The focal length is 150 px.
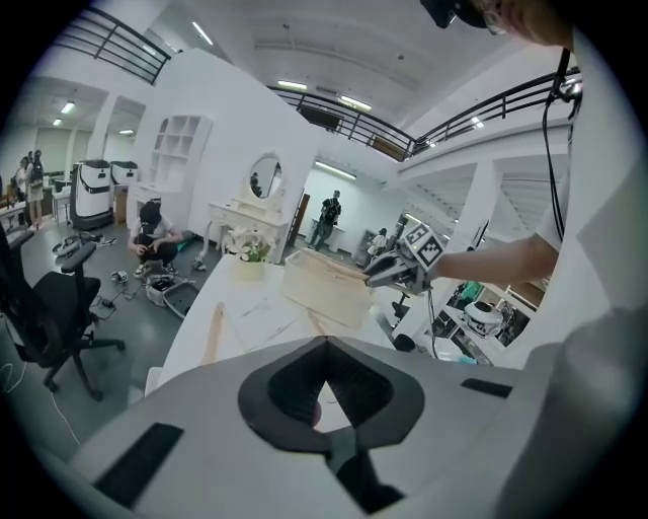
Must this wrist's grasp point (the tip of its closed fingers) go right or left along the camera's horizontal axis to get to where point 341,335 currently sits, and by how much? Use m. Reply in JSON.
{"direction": "right", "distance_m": 0.057}

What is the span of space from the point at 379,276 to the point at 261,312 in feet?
1.22

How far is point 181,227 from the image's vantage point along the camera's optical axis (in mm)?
1913

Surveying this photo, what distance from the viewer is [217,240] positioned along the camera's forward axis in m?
2.12

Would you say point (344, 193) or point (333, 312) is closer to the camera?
point (333, 312)

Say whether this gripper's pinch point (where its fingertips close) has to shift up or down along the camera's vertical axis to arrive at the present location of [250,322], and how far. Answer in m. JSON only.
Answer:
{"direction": "down", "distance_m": 0.127}

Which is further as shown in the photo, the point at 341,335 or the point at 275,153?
the point at 275,153

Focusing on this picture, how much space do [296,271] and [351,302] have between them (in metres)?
0.22

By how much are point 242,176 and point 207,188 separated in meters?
0.64

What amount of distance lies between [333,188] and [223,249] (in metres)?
3.53

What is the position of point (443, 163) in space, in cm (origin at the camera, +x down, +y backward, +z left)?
(-144.7, -168.0, -178.4)

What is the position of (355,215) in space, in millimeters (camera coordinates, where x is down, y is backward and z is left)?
(-1410, -4511, -999)

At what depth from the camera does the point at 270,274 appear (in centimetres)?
68.1

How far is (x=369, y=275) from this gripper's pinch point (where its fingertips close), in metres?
0.31

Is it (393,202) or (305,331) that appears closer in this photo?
(305,331)

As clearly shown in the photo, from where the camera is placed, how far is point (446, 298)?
4.512 ft

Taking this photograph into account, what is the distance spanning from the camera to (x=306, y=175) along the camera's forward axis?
1.94 meters

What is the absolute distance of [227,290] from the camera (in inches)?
18.89

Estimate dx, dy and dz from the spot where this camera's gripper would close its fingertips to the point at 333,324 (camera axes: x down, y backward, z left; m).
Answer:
(0.179, -0.426, -0.030)

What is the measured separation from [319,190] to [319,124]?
5.799 ft

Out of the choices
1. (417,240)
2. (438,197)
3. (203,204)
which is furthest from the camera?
(438,197)

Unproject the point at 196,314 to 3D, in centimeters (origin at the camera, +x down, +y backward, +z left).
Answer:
(14.8, -34.1, 35.0)

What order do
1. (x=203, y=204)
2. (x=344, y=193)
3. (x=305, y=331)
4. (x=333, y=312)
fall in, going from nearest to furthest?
1. (x=305, y=331)
2. (x=333, y=312)
3. (x=203, y=204)
4. (x=344, y=193)

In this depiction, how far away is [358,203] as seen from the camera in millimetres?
4393

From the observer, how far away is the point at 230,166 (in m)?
1.80

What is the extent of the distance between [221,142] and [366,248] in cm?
447.5

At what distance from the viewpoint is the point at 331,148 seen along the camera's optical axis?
9.953 ft
